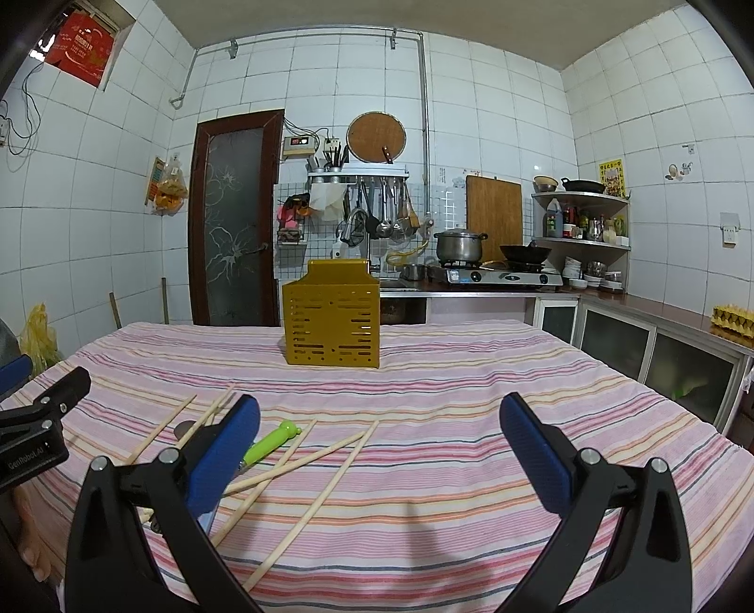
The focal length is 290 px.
From the camera's point of view, is the yellow perforated utensil holder at pixel <331, 309> or the pale chopstick at pixel <318, 503> farther away?
yellow perforated utensil holder

For this image, determine the depth of the pot at pixel <456, 245>. Give it in centimetres. Just the number.
139.8

What is the depth value of the striped cloth at pixel <436, 520>? Give it in centimetres. Just the number.
16.4

how wide would u say the pot at pixel <456, 245> is
Give it in centimetres. Just the number.
23.4

